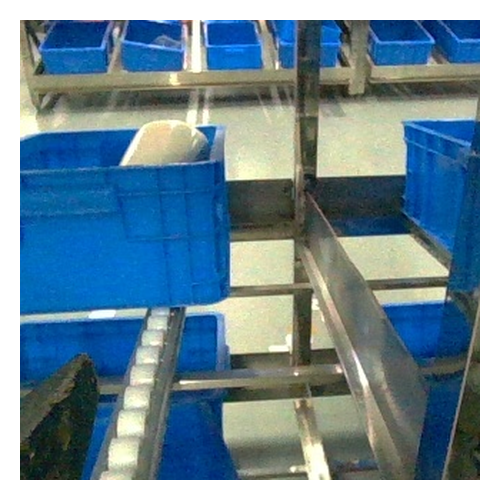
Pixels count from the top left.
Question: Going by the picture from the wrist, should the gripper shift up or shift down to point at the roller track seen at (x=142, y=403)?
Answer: Down.

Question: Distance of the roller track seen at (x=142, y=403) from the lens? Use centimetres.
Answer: About 50.5 cm.

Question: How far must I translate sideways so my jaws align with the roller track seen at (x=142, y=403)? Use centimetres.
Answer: Left by 13.7 cm.

